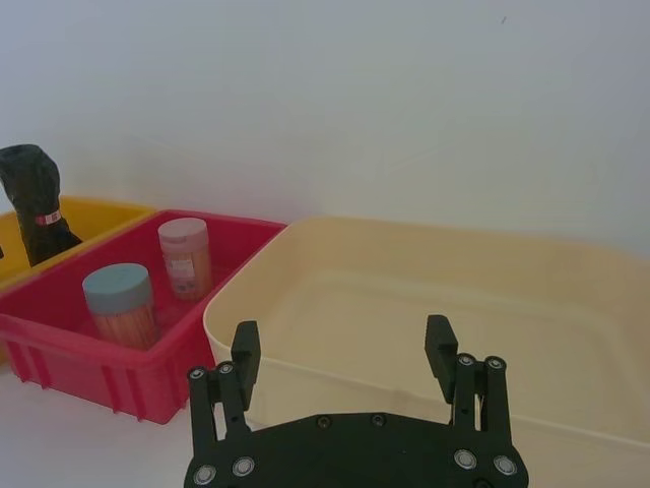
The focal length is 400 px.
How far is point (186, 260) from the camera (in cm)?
41.9
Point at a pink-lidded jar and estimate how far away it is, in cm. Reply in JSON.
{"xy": [184, 238], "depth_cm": 40.9}
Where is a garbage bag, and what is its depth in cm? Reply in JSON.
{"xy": [30, 178], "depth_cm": 40.2}
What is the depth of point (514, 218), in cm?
40.6
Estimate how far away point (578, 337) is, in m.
0.38
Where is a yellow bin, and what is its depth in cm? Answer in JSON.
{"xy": [95, 219], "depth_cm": 54.4}
